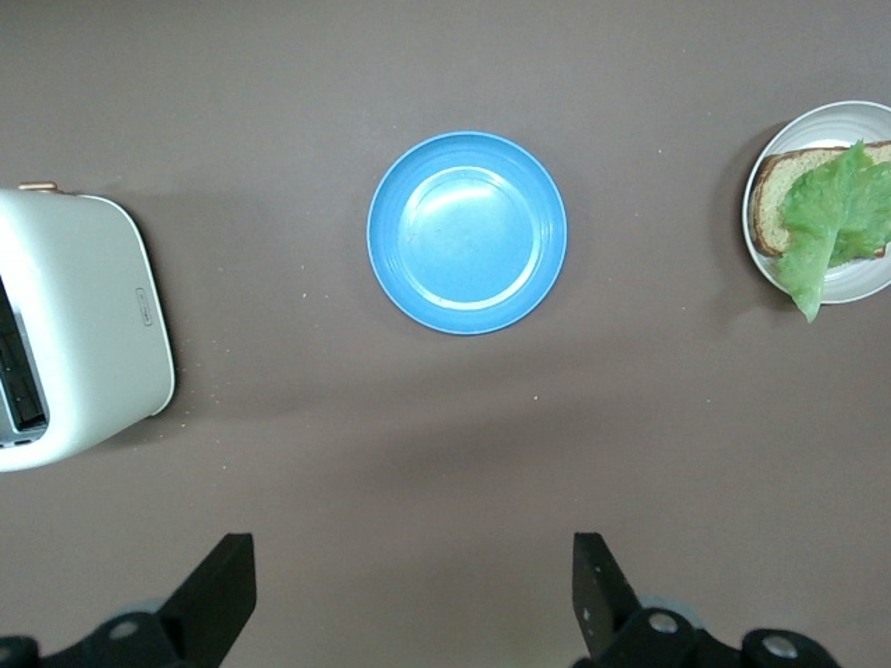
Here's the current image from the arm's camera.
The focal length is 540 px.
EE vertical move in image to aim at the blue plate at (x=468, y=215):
Up
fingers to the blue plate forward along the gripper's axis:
401 millimetres
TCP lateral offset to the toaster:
Left 286 millimetres
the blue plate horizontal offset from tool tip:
Right 28 millimetres
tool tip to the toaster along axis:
274 millimetres
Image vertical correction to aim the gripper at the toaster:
Up
